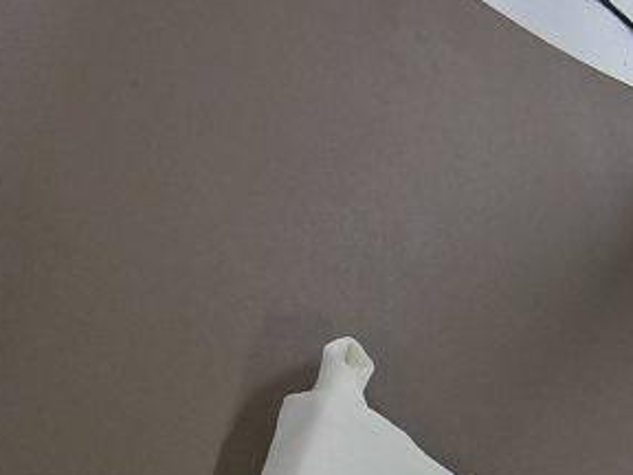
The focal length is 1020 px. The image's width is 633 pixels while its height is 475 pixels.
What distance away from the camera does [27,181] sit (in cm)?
31.6

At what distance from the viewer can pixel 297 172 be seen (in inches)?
14.33

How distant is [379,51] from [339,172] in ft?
0.190

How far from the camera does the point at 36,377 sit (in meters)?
0.296

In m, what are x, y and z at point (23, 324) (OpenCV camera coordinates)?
(-0.087, 0.026, 0.299)

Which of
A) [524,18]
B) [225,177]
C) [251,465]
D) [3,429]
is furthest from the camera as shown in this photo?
[524,18]

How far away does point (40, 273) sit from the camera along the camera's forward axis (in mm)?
308

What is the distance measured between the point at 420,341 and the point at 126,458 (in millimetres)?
117

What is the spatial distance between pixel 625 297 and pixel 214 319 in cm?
18.1

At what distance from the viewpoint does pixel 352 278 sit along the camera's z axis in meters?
0.359

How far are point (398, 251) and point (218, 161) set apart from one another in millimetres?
74

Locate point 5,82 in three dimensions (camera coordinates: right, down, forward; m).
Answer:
(-0.098, -0.048, 0.325)

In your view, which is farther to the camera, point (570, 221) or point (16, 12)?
point (570, 221)

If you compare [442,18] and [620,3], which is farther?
[620,3]

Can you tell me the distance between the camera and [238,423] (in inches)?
12.60

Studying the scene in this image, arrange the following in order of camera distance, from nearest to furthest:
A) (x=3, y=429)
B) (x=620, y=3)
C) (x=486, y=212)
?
(x=3, y=429) < (x=486, y=212) < (x=620, y=3)

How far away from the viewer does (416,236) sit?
14.90 inches

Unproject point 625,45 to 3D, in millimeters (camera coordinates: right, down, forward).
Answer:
(187, -116, 635)

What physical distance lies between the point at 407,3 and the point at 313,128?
78 millimetres

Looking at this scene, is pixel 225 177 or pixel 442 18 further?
pixel 442 18

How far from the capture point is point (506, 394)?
0.372 m

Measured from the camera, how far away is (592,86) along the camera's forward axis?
448 mm

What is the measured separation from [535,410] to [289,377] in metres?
0.101
